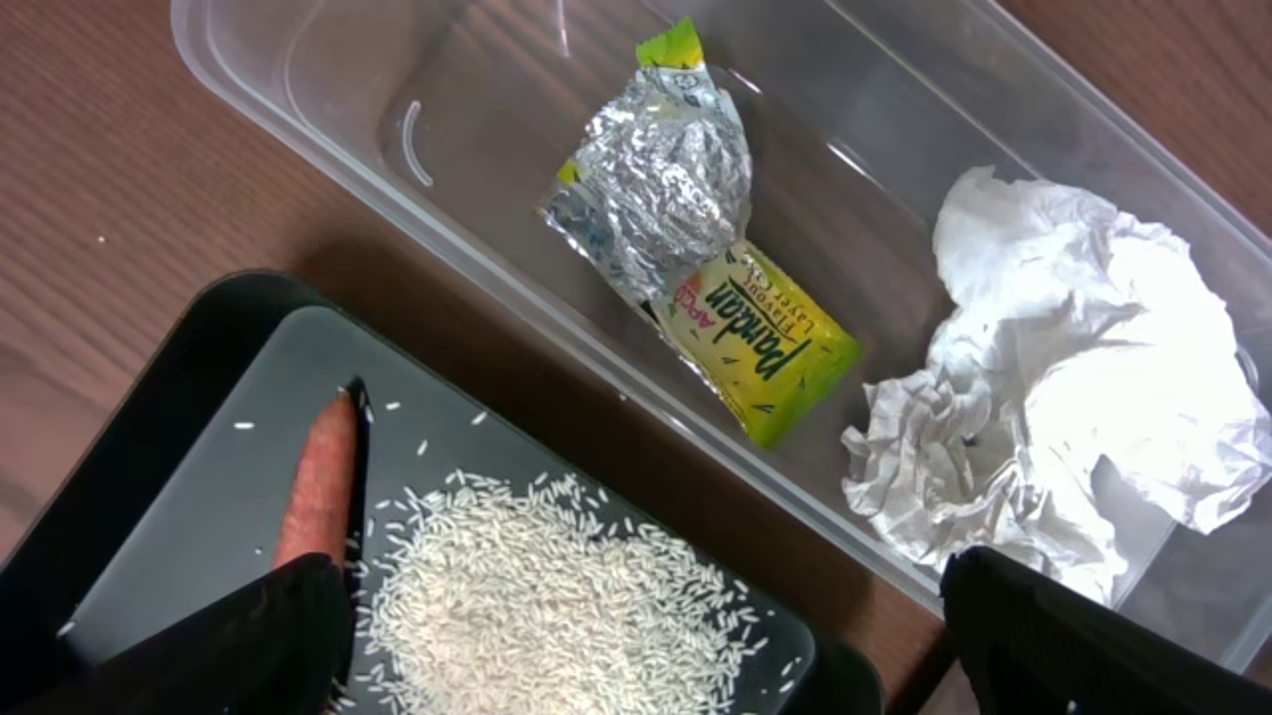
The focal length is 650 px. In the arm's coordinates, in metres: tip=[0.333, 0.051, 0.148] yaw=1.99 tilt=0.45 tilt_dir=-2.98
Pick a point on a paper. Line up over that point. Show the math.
Paper: at (1080, 374)
Spot straight below the gripper: (587, 436)
Offset right in the image ≈ 0.154 m
Offset up in the image ≈ 0.029 m
Image right, in the arm's axes = (cos(yaw), sin(yaw)) = (cos(1.99), sin(1.99)) = (-0.407, 0.913)
Image up, in the arm's axes = (-sin(yaw), cos(yaw)) = (-0.913, -0.407)
Move = offset right × image right + offset up × image up = 0.154 × (-0.407, 0.913) + 0.029 × (-0.913, -0.407) = (-0.089, 0.129) m
New position = tip + move = (0.333, 0.051) + (-0.089, 0.129) = (0.244, 0.180) m
Length of the move = √((-0.089)² + 0.129²) = 0.157 m
Lined up before the move (within 0.02 m)? 0.157 ≥ 0.02, so no
